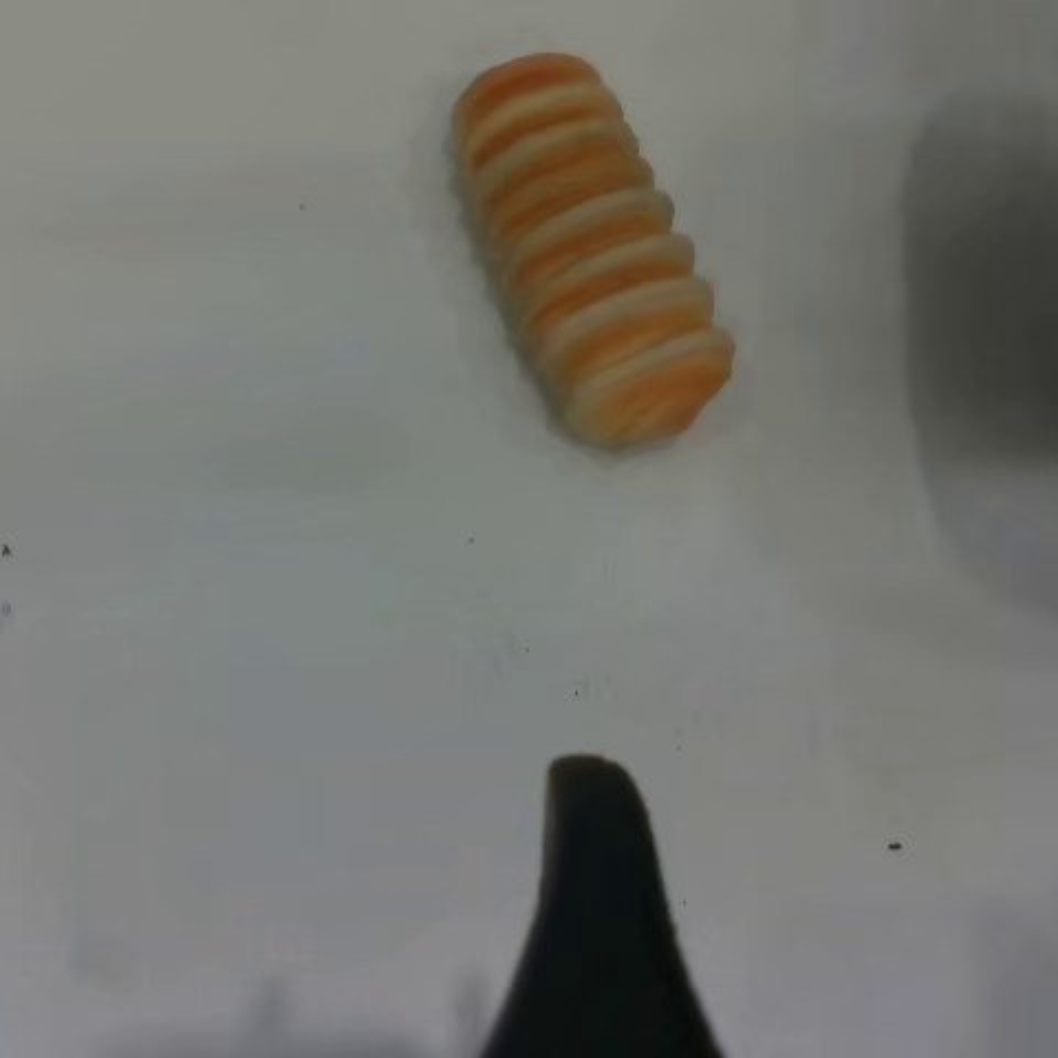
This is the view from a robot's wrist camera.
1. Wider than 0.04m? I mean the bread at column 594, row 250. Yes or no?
Yes.
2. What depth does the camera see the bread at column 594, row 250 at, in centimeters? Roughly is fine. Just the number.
45
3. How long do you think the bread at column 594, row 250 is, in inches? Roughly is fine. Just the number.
6
